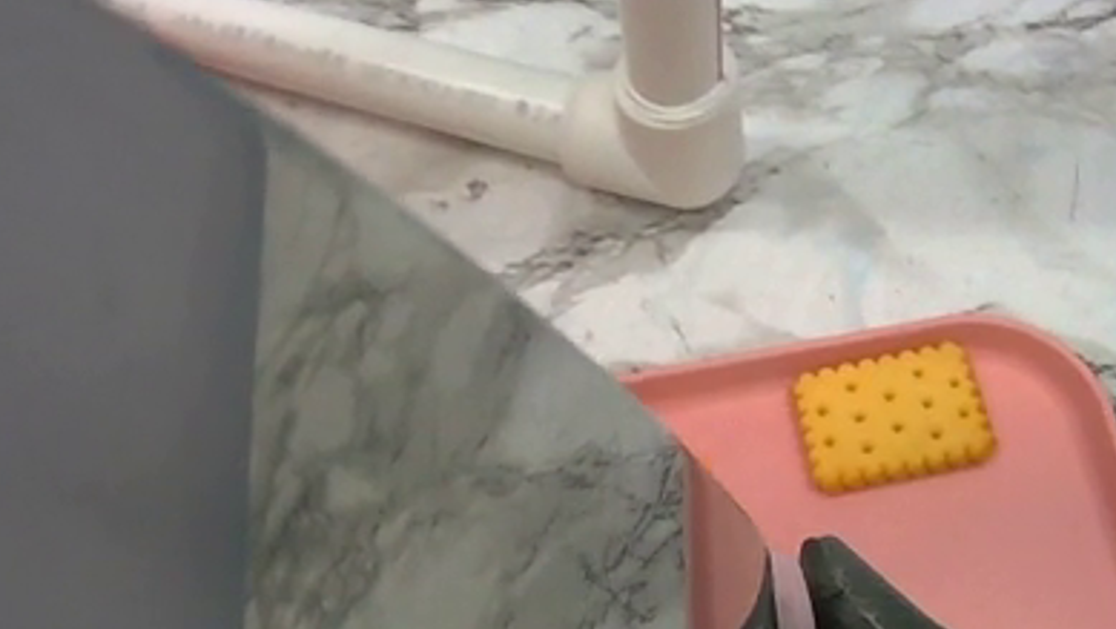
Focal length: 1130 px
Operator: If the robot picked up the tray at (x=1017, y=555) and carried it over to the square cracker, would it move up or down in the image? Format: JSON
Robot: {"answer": "up"}
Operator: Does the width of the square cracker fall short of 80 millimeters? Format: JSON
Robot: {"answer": true}
